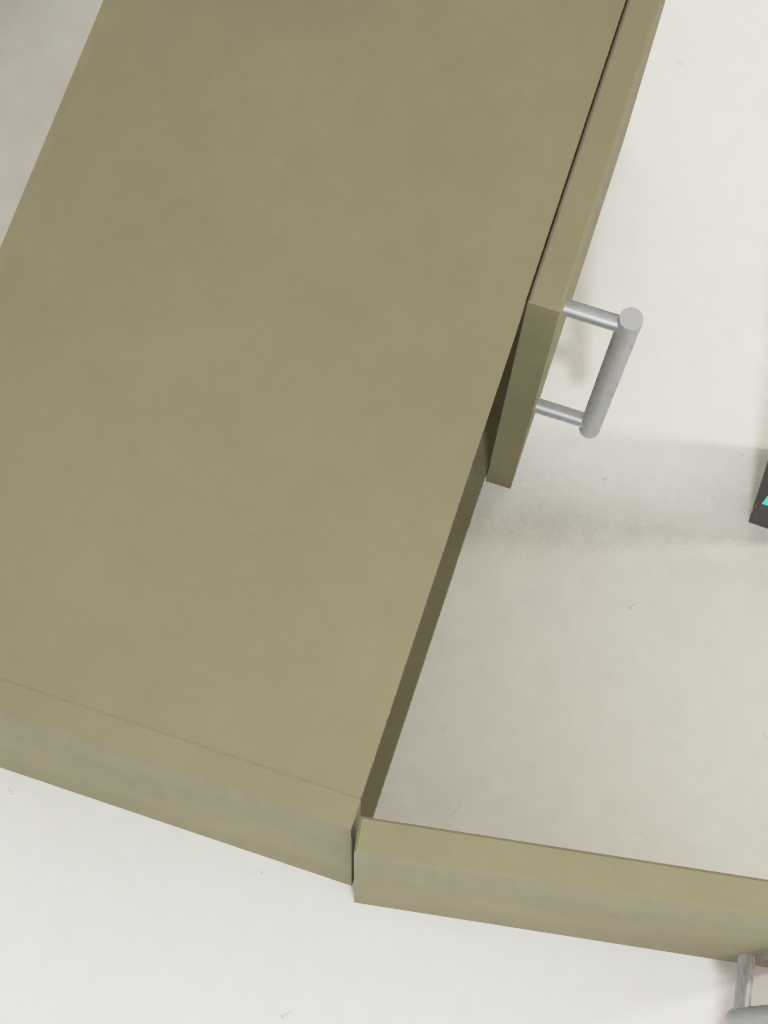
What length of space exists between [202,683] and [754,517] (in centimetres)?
39.7

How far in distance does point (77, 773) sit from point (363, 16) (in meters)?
0.365

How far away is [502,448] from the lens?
979 mm

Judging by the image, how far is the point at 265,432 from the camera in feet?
2.536

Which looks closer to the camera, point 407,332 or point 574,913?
point 407,332

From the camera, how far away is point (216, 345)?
0.783 metres

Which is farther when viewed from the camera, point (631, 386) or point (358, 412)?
point (631, 386)

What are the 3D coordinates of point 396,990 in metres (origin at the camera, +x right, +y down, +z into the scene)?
(0.006, 0.243, 0.970)

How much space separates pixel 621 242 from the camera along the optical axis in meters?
1.083

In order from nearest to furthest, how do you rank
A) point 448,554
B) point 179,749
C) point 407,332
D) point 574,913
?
point 179,749 < point 407,332 < point 574,913 < point 448,554

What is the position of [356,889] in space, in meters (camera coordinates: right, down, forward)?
(-0.013, 0.177, 0.896)

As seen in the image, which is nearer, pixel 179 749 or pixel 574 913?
pixel 179 749

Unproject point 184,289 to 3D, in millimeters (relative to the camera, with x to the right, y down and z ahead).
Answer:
(-82, -92, 789)

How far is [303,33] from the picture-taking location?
0.822 m

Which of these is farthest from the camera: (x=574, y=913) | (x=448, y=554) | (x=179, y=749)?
(x=448, y=554)

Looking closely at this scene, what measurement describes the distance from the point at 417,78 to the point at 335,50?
0.123 ft

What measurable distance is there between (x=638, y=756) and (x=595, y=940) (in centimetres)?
9.8

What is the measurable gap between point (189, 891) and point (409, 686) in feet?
0.507

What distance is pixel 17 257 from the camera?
79.2cm

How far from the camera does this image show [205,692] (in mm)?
744

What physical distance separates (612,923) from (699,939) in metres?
0.043

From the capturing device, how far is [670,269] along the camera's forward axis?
3.541 ft

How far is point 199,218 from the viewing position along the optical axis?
31.41 inches
